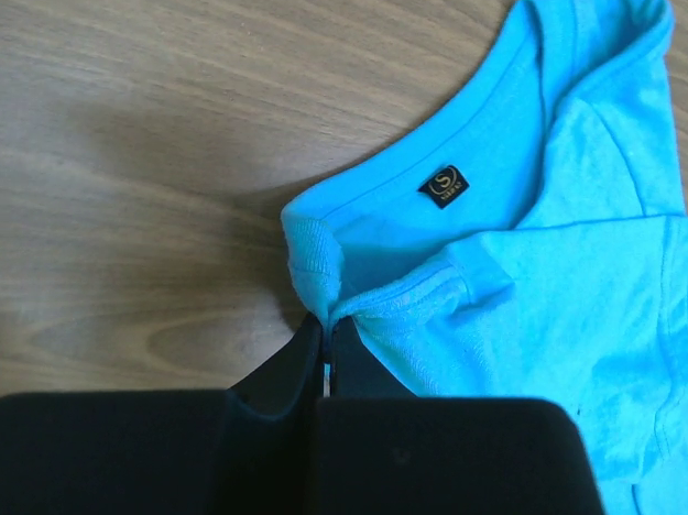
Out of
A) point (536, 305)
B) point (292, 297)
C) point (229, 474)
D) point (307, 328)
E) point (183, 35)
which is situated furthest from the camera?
point (536, 305)

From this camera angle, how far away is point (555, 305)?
222 millimetres

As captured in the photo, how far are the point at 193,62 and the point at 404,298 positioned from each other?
0.114 meters

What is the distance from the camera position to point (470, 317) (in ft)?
0.636

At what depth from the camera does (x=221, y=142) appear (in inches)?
5.98

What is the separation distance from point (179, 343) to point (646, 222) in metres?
0.247

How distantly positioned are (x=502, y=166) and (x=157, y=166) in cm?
14.6

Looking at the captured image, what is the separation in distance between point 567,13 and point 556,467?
22.2 cm

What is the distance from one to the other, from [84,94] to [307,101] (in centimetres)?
7.2

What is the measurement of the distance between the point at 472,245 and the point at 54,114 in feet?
0.537

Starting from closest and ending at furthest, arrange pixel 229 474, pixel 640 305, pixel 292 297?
pixel 229 474 < pixel 292 297 < pixel 640 305

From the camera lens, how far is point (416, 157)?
0.181m

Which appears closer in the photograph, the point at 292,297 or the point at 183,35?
the point at 183,35

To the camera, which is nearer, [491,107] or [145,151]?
[145,151]

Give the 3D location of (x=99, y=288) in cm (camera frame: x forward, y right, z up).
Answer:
(14.7, -8.4, -1.1)

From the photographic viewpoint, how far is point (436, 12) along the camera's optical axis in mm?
172

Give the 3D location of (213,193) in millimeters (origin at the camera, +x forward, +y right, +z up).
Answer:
(155, -47, 23)

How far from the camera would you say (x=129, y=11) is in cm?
13.3

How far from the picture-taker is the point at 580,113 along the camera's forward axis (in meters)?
0.203

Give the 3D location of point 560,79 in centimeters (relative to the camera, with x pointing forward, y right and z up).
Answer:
(20.0, 10.2, 8.3)

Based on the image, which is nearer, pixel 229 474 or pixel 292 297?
pixel 229 474

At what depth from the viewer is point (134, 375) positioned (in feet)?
0.520

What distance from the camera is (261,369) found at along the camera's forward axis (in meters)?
0.091
